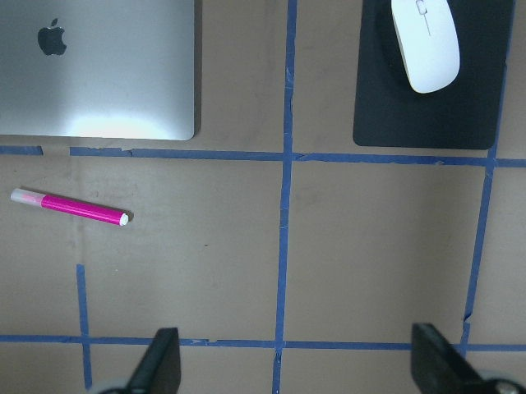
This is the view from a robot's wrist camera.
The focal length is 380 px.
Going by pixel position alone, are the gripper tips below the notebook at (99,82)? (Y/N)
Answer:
Y.
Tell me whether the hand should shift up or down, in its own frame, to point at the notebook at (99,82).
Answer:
You'd move up.
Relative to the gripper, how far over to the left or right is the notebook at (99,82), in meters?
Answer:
My estimate is 0.193 m left.
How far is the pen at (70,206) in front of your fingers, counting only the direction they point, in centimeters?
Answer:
28.2 cm.
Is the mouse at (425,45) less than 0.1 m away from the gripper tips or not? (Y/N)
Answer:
N.
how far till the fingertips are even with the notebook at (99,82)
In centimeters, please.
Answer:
That'd be 27.4 cm.
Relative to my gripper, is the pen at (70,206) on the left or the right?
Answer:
Going by the photo, left.
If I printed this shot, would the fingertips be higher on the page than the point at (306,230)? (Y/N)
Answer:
N.
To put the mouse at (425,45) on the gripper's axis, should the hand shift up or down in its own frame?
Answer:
The gripper should go up.
